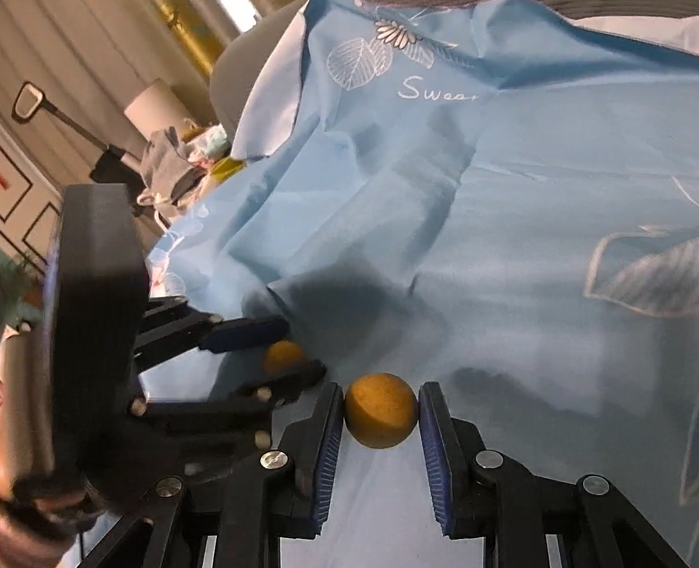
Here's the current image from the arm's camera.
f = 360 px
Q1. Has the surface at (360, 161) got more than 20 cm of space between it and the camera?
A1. Yes.

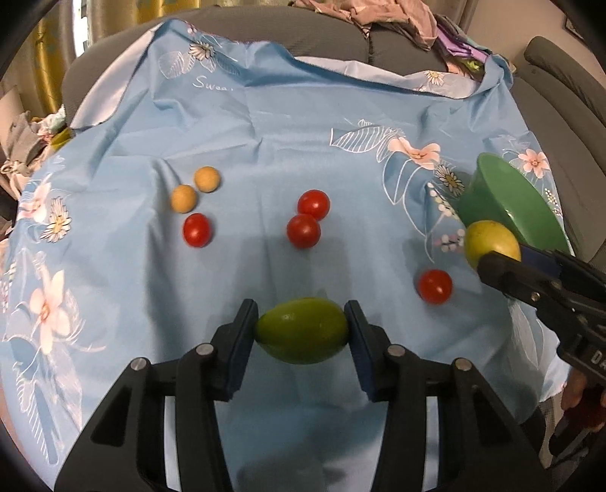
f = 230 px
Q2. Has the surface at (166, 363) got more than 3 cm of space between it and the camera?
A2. Yes.

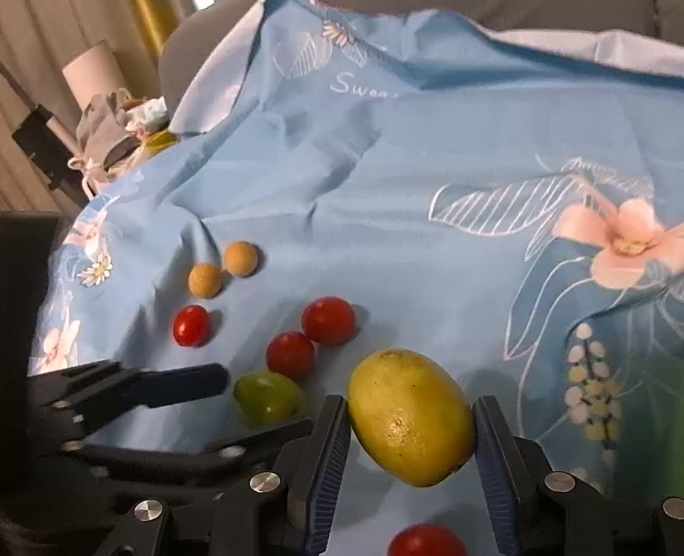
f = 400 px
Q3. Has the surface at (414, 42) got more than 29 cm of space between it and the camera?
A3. Yes.

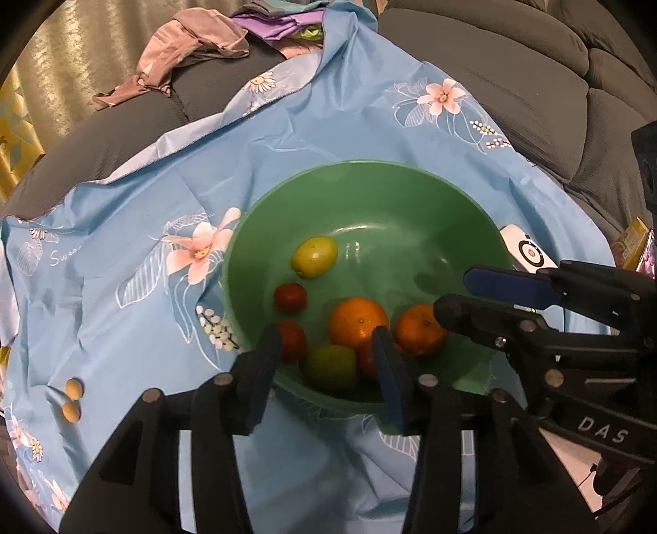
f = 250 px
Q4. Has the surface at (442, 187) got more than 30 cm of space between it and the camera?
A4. No.

